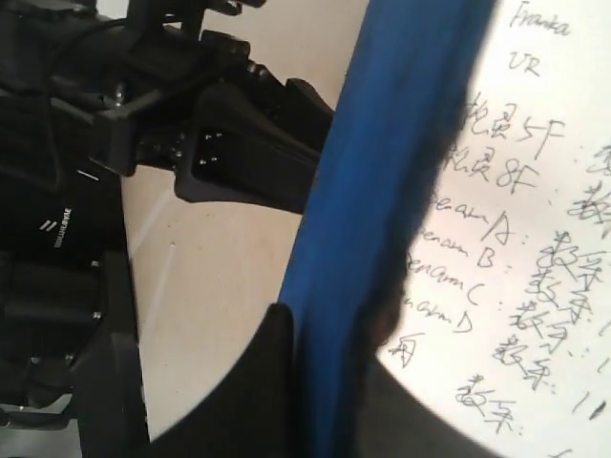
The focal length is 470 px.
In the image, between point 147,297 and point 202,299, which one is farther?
point 147,297

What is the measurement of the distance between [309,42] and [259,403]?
0.366m

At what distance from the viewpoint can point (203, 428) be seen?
0.214 ft

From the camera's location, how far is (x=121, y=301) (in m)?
0.510

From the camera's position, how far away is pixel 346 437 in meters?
0.064

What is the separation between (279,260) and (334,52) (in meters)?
0.166

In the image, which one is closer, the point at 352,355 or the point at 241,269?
the point at 352,355

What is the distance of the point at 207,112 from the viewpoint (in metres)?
0.192

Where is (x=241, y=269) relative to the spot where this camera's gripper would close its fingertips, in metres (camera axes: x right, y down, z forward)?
(-0.051, 0.017, 0.262)

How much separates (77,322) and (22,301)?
0.057 meters

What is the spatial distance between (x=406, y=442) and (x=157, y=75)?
17.4 cm

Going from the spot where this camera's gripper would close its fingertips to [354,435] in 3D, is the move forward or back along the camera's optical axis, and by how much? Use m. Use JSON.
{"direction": "back", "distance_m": 0.056}

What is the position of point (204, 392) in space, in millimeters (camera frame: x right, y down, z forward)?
(-78, 144, 372)

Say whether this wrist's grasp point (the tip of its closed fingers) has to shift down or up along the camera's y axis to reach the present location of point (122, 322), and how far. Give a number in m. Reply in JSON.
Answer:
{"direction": "down", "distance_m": 0.085}

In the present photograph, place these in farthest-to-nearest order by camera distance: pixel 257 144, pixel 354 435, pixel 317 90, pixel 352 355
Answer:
pixel 317 90, pixel 257 144, pixel 352 355, pixel 354 435

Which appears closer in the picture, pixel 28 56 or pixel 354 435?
pixel 354 435

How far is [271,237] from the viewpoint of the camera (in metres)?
0.362

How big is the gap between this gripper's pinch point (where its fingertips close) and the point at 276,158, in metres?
0.091

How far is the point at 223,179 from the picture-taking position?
7.84 inches

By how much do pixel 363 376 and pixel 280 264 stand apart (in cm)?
26.3

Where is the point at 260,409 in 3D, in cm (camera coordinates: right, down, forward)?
(-0.7, 3.0, 7.1)

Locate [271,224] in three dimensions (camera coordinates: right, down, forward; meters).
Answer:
(-0.026, 0.012, 0.367)

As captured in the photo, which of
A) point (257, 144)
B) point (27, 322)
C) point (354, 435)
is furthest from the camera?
point (27, 322)

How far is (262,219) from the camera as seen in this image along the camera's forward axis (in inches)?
14.94

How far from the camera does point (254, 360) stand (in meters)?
0.087

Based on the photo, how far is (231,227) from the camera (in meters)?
0.413

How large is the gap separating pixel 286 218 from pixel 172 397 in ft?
0.628
